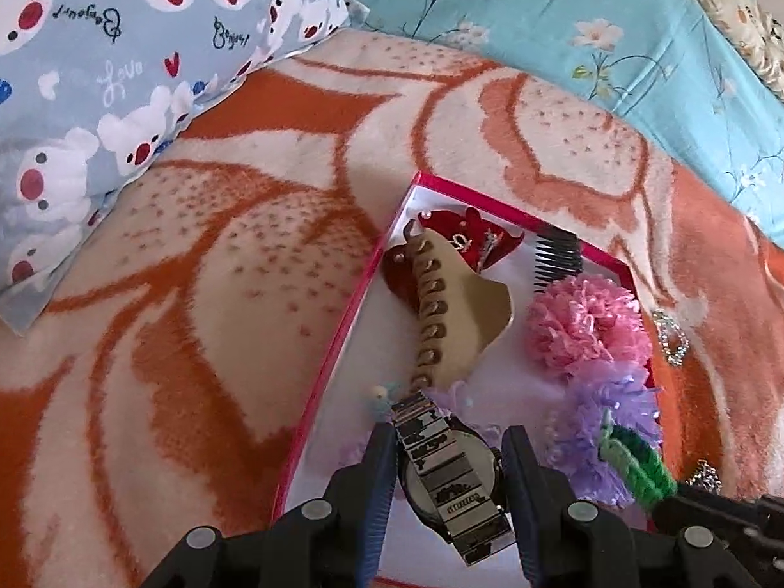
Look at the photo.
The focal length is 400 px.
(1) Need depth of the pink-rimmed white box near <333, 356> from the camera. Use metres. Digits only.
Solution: 0.189
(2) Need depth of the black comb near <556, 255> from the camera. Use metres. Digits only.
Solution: 0.316
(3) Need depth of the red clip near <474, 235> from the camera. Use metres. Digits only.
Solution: 0.295
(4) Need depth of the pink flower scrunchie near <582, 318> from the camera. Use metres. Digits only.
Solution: 0.238
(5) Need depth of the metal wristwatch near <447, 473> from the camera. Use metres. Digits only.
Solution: 0.107
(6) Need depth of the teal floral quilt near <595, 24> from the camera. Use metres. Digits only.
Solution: 0.381
